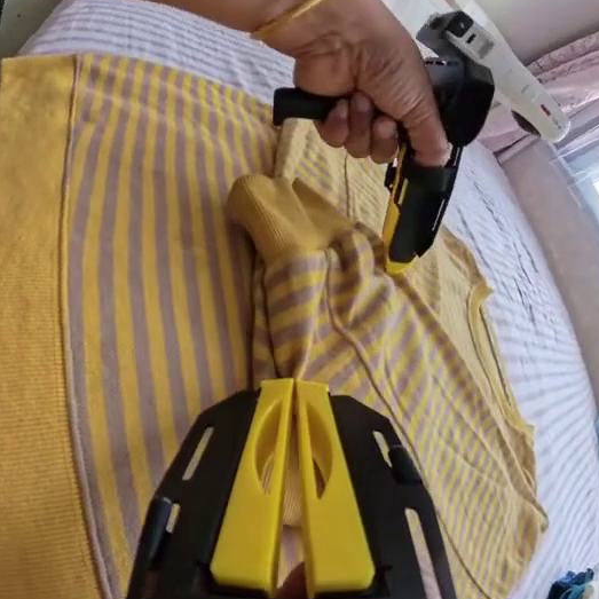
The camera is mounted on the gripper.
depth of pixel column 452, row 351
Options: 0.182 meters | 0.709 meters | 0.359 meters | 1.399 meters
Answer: 0.359 meters
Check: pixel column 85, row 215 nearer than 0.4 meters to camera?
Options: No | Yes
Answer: Yes
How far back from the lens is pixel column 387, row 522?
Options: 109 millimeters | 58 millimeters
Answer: 58 millimeters
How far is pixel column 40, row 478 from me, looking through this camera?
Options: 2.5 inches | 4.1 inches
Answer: 4.1 inches
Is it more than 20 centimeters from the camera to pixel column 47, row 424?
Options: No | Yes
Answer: No
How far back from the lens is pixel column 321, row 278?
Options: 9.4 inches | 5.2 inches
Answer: 9.4 inches
